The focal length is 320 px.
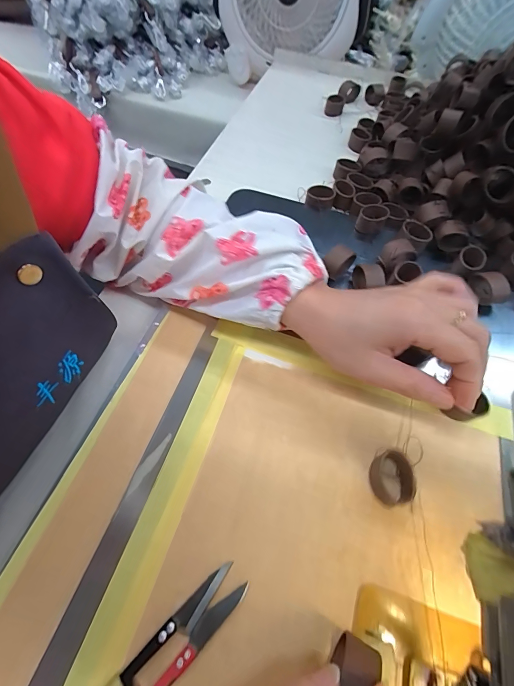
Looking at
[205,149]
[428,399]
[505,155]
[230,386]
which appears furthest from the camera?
[205,149]

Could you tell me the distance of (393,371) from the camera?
203 mm

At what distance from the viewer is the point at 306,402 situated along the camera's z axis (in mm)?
244

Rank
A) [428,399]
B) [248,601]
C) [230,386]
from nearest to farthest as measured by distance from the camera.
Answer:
[248,601] < [428,399] < [230,386]

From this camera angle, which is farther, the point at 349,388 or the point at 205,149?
the point at 205,149

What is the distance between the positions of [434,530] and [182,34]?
81.5 centimetres

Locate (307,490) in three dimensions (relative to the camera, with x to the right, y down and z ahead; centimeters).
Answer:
(3.3, 9.7, 21.3)

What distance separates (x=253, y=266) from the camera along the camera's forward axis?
8.61 inches

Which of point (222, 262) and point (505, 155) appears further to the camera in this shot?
point (505, 155)

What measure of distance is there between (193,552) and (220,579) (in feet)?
0.070

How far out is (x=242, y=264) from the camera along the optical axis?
0.220m

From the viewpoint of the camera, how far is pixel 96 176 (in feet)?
0.706

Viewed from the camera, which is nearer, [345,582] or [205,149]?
[345,582]

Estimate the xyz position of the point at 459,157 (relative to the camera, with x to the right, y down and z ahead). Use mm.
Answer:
(214, -195, 342)

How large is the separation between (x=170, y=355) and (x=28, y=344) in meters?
0.094

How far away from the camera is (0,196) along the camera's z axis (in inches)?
6.46

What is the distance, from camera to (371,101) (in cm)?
51.6

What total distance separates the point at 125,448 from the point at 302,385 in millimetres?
134

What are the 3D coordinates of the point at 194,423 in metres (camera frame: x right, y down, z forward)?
(-0.045, 0.058, 0.234)

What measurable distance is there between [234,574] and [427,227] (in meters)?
0.338

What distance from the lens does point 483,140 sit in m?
0.326

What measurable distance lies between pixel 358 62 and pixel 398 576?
0.791 metres

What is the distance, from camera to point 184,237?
0.755 feet
